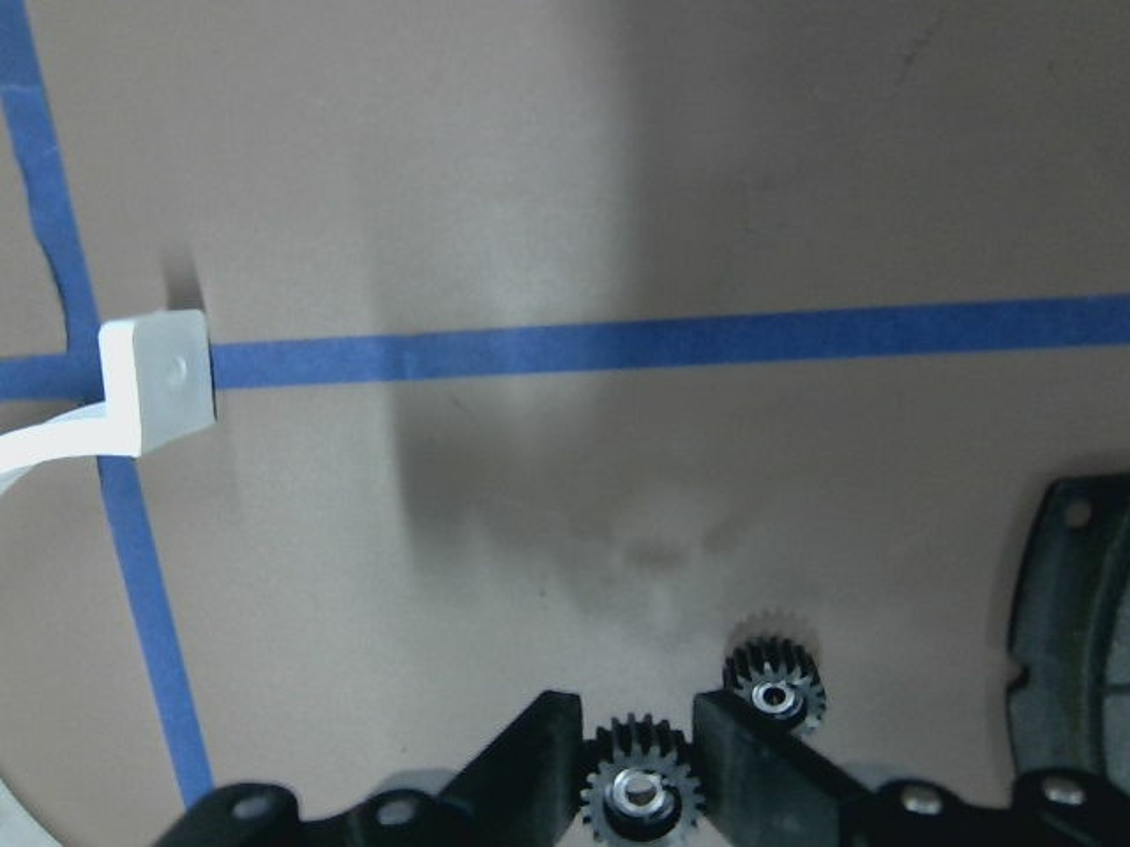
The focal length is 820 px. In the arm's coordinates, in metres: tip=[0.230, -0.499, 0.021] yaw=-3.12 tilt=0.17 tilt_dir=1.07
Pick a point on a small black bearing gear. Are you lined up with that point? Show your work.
Small black bearing gear: at (645, 796)
Going straight down, the gripper lands at: (633, 720)
Error right in the picture: about 0.002 m
Error up in the picture: about -0.002 m
Picture right, in the arm's axes = (cos(yaw), sin(yaw)) = (cos(-3.12), sin(-3.12)) = (-1.000, -0.022)
Picture up, in the arm's axes = (-sin(yaw), cos(yaw)) = (0.022, -1.000)
Move = error right * picture right + error up * picture up = 0.002 * (-1.000, -0.022) + (-0.002) * (0.022, -1.000) = (-0.002, 0.002) m
New position = tip + move = (0.230, -0.499) + (-0.002, 0.002) = (0.228, -0.497) m
Distance to move = sqrt((-0.002)^2 + 0.002^2) = 0.003 m
Lined up (within 0.02 m)? 0.003 < 0.02, so yes
